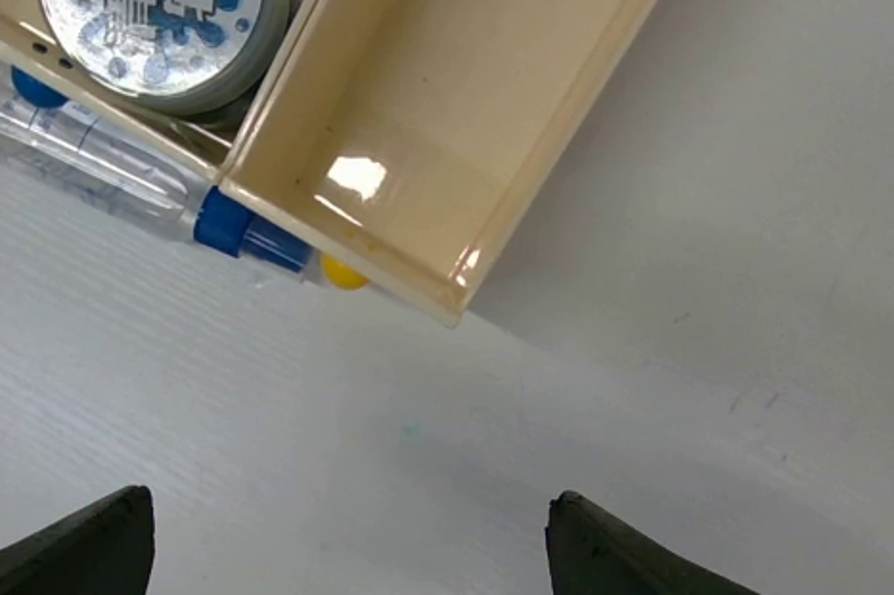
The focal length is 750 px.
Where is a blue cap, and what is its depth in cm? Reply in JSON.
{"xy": [230, 228], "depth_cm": 24.9}
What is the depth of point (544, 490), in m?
0.29
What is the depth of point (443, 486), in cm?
29.2
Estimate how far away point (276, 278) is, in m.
0.28
